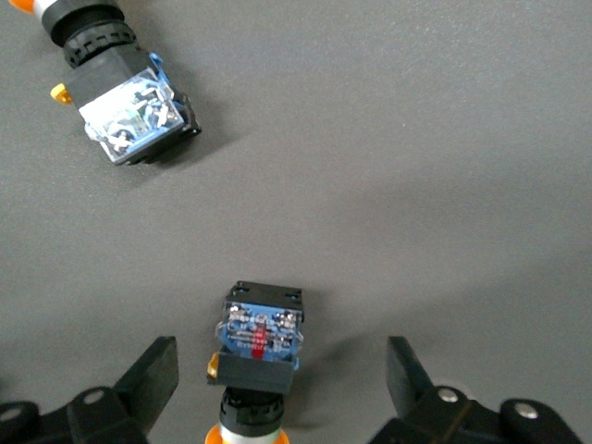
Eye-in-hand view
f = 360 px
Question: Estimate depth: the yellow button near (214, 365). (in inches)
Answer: About 6.3 in from the camera.

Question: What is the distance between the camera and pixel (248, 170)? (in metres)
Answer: It's 0.168 m away.

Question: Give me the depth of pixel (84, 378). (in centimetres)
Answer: 18.2 cm from the camera.

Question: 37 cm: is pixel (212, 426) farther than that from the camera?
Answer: Nope

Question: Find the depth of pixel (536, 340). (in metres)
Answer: Somewhere near 0.180 m.

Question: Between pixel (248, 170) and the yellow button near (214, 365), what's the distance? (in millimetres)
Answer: Around 90 mm.

